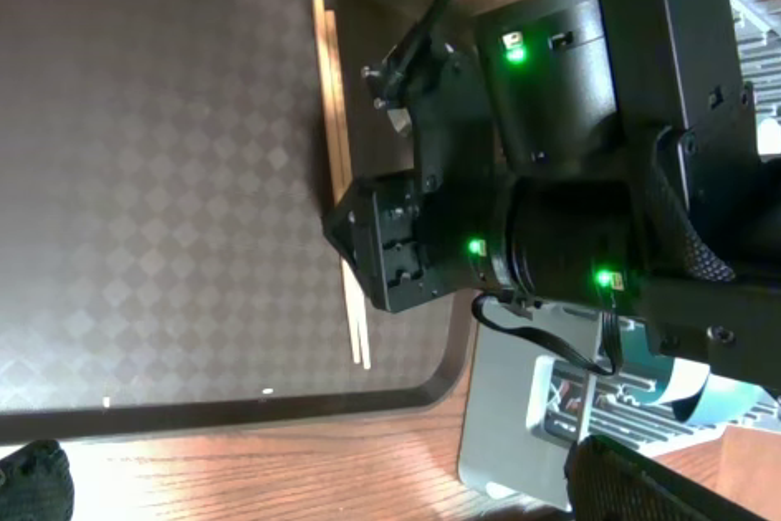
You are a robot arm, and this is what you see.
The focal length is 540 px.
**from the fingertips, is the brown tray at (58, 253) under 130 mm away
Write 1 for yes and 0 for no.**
0

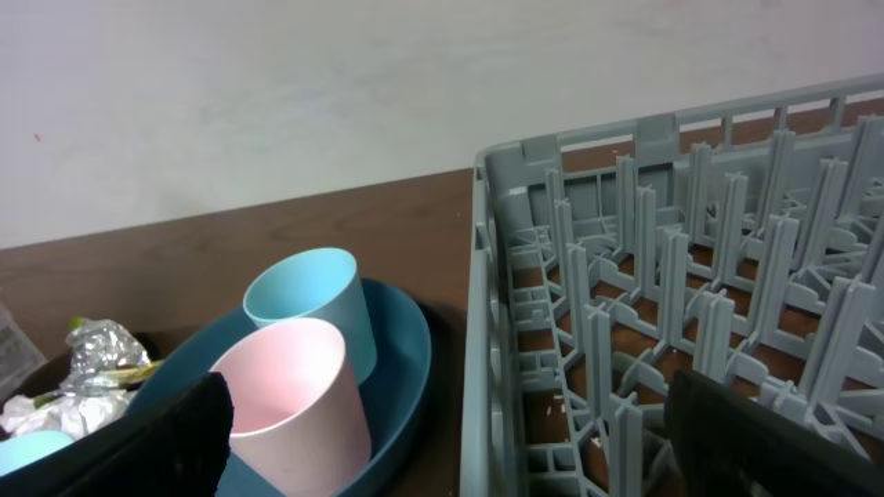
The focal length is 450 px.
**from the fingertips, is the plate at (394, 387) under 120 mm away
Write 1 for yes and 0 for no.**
0

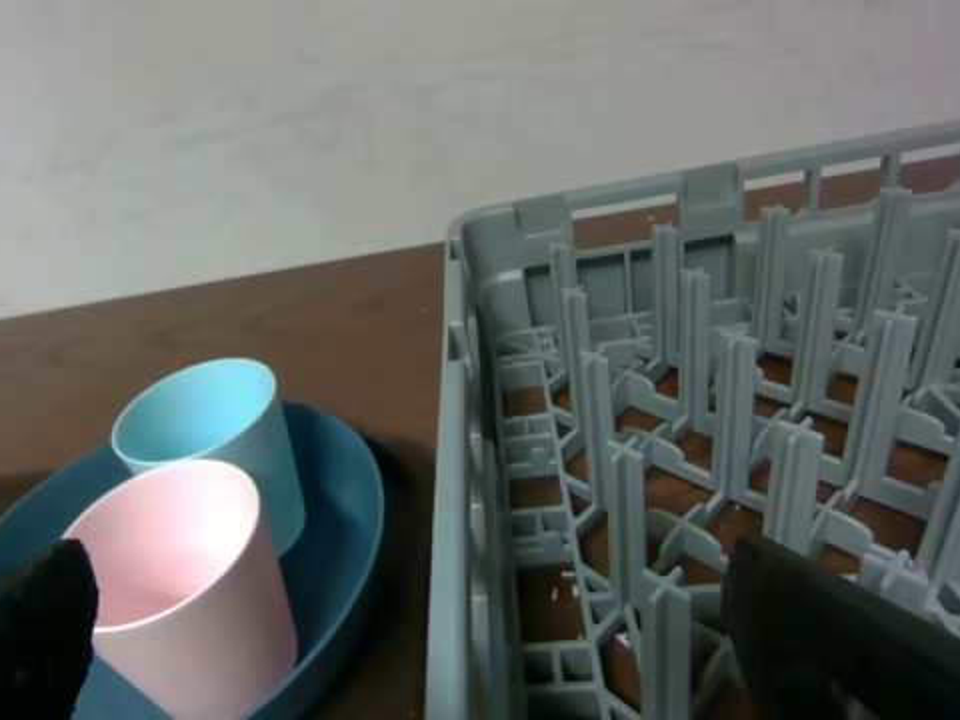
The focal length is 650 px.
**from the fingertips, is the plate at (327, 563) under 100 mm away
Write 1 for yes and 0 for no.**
0

